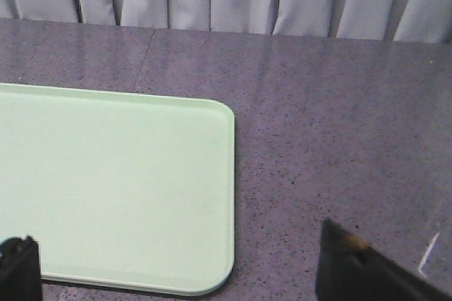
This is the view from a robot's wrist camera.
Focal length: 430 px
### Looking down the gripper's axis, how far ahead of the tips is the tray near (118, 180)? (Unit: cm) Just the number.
27.9

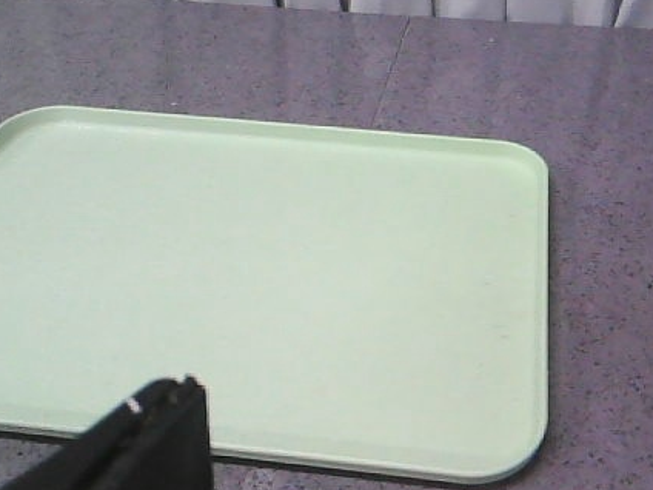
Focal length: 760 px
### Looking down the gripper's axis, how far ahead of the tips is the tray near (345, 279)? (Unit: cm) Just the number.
28.2

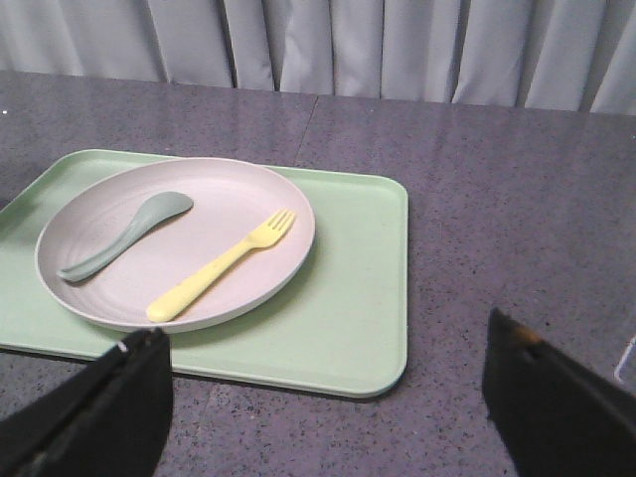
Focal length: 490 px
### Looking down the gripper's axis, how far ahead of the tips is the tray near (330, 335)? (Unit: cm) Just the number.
21.0

